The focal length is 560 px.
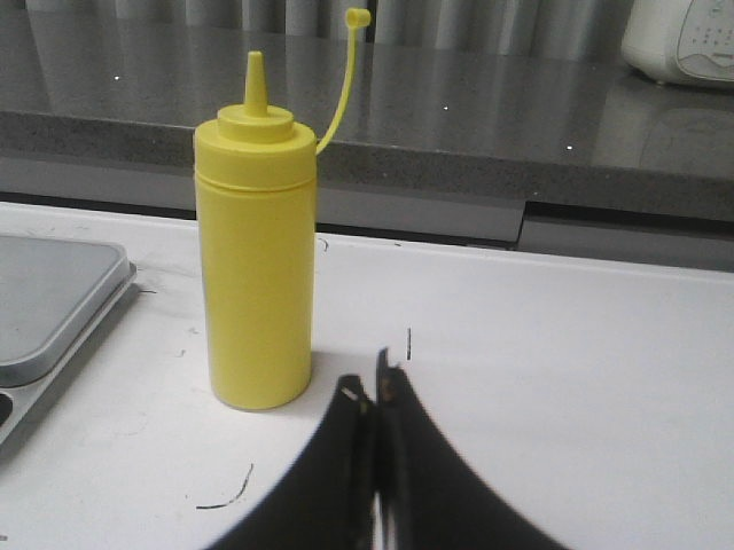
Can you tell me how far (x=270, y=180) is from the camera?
0.27 metres

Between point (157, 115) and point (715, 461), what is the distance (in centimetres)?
51.6

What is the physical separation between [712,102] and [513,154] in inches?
18.34

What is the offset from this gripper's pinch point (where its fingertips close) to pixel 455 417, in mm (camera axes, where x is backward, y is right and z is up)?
(-229, 53, -63)

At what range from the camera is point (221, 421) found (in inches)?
12.92

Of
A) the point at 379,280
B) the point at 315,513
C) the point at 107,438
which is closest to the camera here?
the point at 315,513

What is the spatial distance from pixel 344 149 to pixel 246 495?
31.4 centimetres

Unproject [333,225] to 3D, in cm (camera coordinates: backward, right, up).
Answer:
(-55.9, -3.0, 3.7)

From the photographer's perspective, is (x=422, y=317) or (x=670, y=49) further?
(x=670, y=49)

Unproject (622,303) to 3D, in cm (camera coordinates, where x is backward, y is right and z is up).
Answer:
(-47.7, 21.7, -3.4)

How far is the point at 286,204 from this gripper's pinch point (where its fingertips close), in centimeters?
17.6

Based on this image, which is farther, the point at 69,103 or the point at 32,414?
the point at 69,103

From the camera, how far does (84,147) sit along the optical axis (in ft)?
1.73

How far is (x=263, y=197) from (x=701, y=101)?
0.76 meters

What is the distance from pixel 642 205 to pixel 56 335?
473mm

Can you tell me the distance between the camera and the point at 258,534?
0.06 m

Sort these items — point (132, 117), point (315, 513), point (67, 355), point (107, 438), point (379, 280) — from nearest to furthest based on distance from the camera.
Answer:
point (315, 513) < point (107, 438) < point (67, 355) < point (379, 280) < point (132, 117)

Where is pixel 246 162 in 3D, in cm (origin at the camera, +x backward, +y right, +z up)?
(-26.2, -5.4, 4.6)

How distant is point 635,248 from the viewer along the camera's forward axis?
1.770 ft

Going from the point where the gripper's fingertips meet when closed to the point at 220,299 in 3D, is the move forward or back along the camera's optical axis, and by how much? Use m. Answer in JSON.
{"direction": "forward", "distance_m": 0.182}

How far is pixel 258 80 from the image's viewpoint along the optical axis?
273mm

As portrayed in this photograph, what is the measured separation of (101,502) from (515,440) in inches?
8.81

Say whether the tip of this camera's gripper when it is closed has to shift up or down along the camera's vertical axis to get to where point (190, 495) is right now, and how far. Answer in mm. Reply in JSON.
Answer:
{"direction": "down", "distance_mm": 85}

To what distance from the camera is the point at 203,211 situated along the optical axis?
0.919 ft

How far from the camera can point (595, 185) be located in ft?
1.65

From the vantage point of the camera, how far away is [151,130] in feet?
1.68
